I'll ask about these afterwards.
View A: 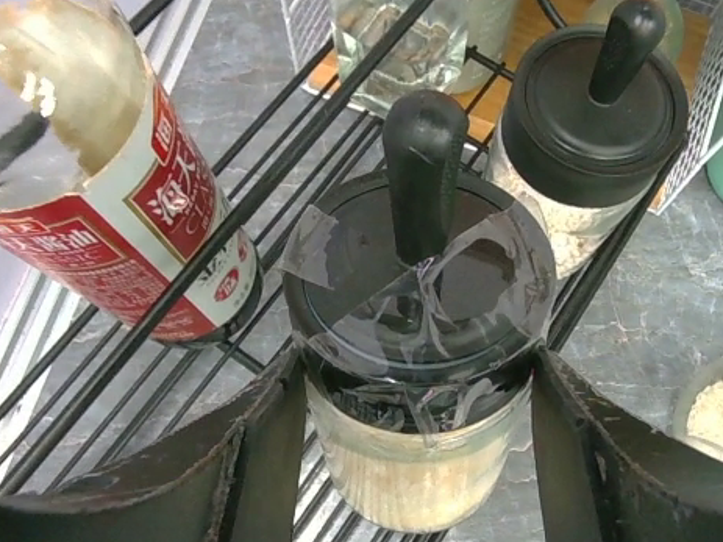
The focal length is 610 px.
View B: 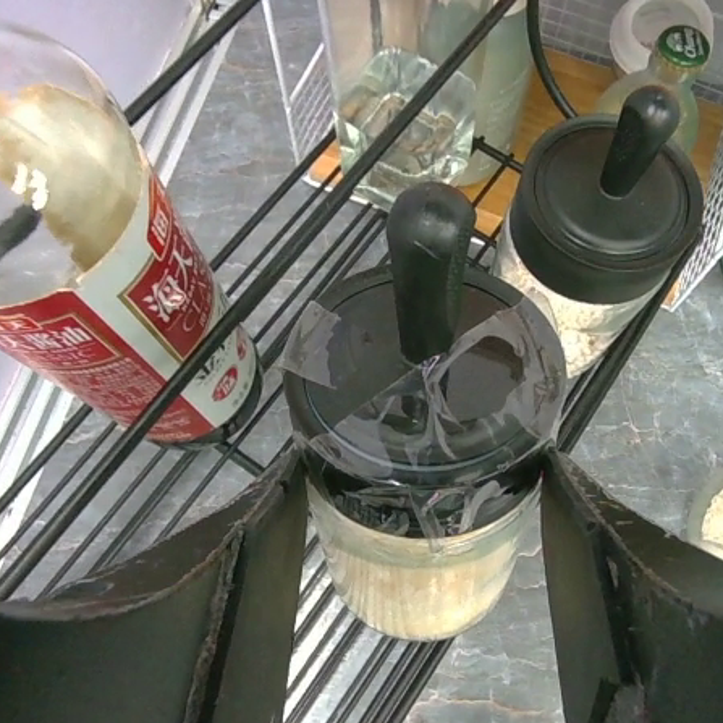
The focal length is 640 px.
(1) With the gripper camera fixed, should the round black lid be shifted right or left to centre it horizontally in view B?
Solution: left
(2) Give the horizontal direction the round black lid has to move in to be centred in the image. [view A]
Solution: left
